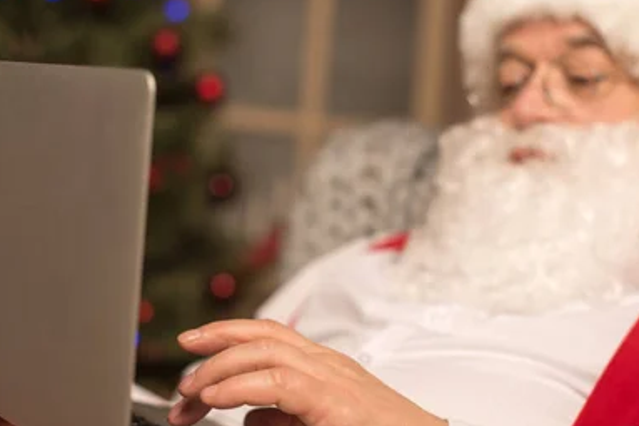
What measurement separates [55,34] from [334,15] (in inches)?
54.1

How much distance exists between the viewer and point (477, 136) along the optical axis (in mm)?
1504

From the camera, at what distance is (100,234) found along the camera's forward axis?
27.0 inches

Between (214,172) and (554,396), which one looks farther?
(214,172)

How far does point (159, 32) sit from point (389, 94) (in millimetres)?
1339

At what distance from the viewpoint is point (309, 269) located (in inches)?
62.6

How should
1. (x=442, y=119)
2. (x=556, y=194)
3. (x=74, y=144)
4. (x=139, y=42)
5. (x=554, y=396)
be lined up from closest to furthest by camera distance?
(x=74, y=144) < (x=554, y=396) < (x=556, y=194) < (x=139, y=42) < (x=442, y=119)

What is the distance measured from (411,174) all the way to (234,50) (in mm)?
1734

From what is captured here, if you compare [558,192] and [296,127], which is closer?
[558,192]

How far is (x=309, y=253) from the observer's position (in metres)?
1.73

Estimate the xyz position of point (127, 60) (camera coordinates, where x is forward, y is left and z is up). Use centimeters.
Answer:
(230, 44, 35)

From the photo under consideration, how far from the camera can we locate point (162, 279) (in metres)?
2.32

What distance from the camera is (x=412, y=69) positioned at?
11.6ft

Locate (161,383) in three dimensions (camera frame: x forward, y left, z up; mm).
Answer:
(2473, 393, -422)

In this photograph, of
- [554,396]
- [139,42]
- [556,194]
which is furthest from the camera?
[139,42]

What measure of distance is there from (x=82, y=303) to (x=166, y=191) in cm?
166

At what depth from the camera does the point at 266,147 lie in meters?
3.39

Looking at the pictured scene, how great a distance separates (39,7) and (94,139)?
173 cm

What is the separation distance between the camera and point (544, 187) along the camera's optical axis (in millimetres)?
1381

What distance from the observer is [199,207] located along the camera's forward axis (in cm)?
239

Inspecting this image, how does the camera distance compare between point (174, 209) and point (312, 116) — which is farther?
point (312, 116)

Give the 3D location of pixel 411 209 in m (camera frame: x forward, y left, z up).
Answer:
(1.71, -0.15, 0.01)

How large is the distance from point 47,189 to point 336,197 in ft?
3.23
